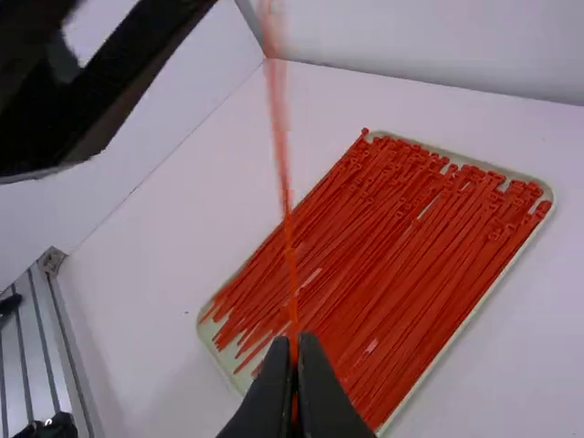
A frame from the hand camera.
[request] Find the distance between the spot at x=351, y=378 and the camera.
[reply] 34.3 cm
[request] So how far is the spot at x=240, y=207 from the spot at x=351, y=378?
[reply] 31.7 cm
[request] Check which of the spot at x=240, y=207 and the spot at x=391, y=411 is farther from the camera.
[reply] The spot at x=240, y=207
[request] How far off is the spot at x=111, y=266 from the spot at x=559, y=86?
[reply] 72.0 cm
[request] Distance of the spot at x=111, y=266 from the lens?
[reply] 63.3 cm
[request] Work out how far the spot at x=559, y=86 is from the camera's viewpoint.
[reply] 43.0 cm
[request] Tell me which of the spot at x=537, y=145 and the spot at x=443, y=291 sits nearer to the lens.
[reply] The spot at x=443, y=291
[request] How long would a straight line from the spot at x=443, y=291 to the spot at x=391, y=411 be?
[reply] 12.1 cm
